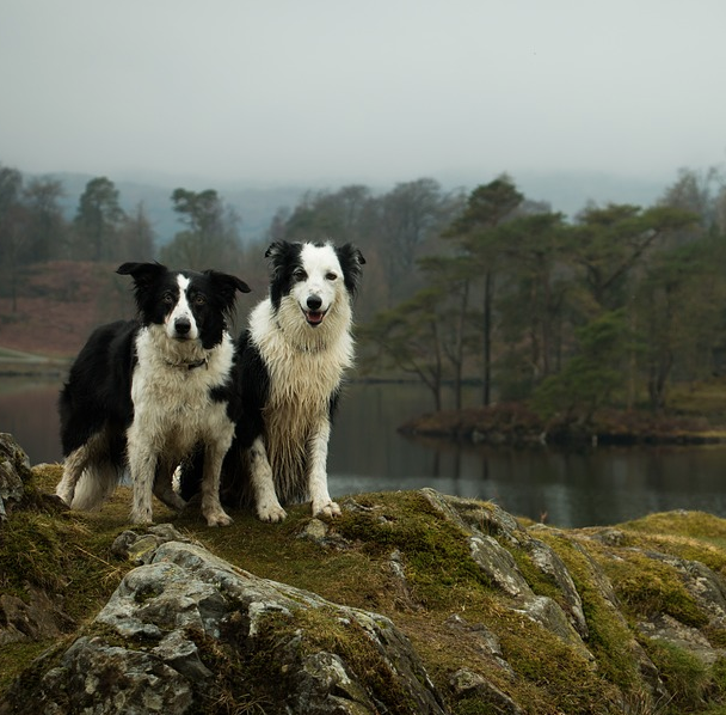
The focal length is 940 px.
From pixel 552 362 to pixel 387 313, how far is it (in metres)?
16.6

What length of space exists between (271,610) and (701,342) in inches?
2872

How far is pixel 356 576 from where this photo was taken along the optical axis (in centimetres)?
690

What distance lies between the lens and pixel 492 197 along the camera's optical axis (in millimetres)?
72312

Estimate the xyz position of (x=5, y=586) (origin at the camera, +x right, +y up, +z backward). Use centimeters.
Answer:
(-207, -132, -544)

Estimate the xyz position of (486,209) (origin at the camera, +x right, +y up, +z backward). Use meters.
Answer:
(9.54, 11.38, -72.62)

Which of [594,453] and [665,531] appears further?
[594,453]

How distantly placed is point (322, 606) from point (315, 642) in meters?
0.49

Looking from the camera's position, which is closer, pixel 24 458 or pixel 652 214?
pixel 24 458

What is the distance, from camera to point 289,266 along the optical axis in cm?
863

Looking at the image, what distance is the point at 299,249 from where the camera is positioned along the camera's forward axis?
8617 millimetres

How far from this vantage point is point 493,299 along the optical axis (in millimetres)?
77312

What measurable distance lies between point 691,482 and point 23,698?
4297cm

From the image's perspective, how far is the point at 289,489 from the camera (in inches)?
350

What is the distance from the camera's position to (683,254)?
68.4m

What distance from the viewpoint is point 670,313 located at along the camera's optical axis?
6869 cm

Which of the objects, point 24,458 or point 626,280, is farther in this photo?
point 626,280

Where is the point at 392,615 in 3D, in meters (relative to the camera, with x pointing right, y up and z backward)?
(0.20, -1.78, -6.50)

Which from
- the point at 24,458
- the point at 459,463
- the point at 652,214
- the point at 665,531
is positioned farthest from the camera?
the point at 652,214

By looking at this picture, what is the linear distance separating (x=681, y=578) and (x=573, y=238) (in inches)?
2428

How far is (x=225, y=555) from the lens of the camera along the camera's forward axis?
23.6ft

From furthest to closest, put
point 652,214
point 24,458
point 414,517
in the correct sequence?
point 652,214
point 414,517
point 24,458

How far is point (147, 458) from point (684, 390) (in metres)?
71.3
